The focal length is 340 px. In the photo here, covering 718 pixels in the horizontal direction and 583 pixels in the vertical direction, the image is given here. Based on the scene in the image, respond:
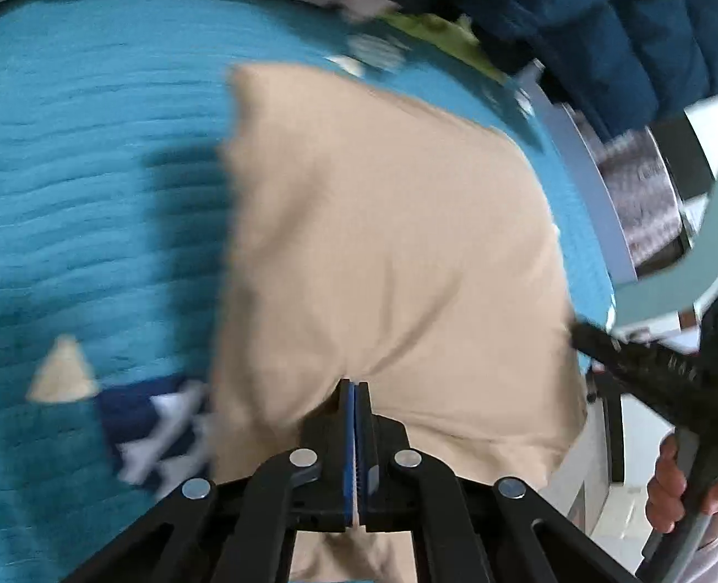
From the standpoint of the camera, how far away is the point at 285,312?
0.098 m

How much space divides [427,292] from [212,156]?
0.438 feet

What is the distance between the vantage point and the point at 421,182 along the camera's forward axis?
14.3 centimetres

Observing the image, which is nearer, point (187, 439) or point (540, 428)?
point (187, 439)

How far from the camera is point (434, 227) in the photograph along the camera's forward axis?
143 mm

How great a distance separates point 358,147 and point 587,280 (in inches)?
22.21

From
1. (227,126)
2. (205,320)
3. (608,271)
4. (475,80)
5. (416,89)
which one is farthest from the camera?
(608,271)

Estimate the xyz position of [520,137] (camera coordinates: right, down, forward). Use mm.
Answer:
(285, -276, 509)

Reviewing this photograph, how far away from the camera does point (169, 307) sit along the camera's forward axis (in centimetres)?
13.0

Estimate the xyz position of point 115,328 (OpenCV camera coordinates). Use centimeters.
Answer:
(-10.0, 1.4, 11.3)

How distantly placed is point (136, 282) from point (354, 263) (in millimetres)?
95

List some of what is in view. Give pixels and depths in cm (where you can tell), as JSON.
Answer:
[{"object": "teal bedspread", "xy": [45, 216]}, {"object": "tan garment", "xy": [381, 259], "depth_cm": 12.3}]

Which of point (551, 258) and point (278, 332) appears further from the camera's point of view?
point (551, 258)

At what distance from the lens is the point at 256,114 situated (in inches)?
4.12

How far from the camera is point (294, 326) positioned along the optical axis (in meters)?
0.099

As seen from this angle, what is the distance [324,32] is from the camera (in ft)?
0.872

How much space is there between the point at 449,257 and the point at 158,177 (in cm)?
14.6

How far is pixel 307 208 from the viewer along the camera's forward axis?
0.107 m
